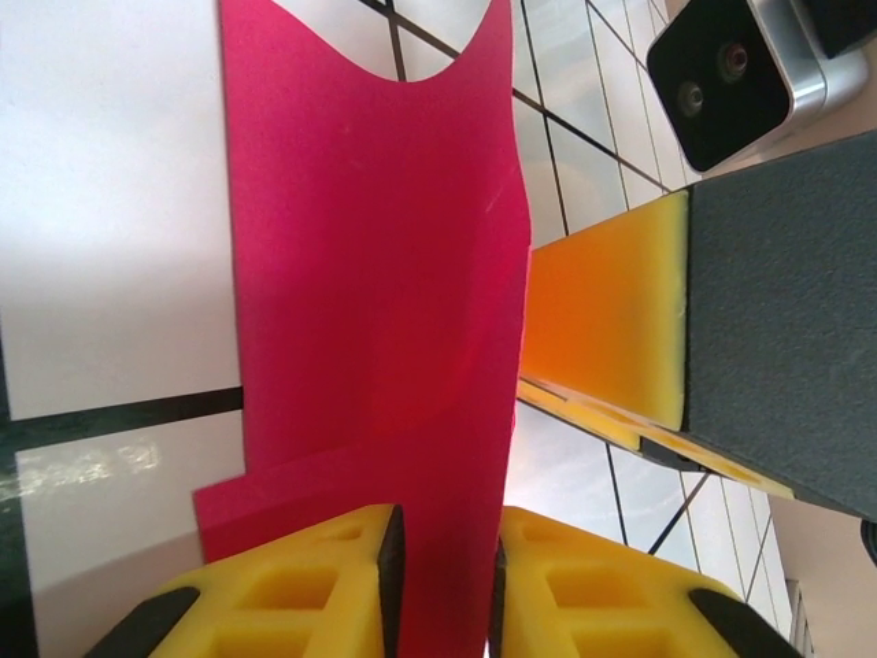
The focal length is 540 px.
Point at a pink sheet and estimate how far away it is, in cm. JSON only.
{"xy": [381, 222], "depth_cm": 12.7}
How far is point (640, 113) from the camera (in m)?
0.381
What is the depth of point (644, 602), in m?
0.063
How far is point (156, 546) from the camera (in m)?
0.080
